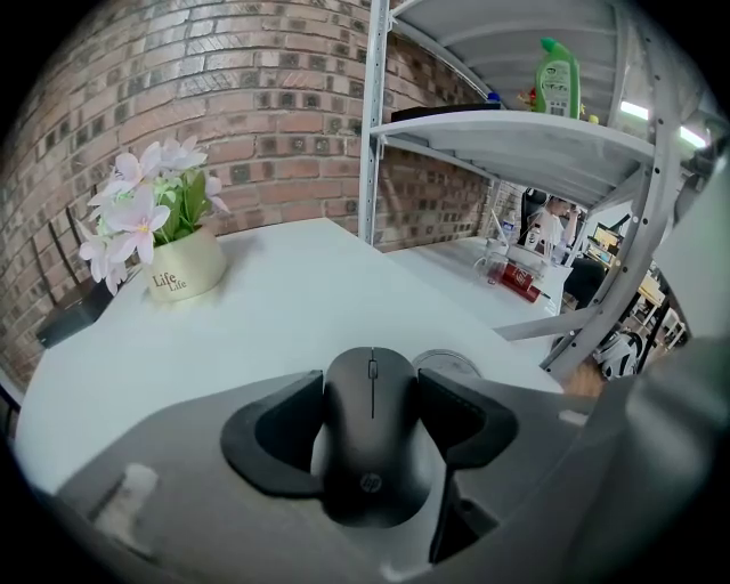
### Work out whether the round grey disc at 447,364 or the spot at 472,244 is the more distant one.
the spot at 472,244

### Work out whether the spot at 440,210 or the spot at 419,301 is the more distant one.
the spot at 440,210

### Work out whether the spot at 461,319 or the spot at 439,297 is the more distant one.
the spot at 439,297

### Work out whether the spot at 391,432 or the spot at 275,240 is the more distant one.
the spot at 275,240

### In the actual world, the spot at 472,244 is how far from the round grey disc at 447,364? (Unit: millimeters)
937 mm

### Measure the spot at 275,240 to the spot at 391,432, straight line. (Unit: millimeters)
372 mm

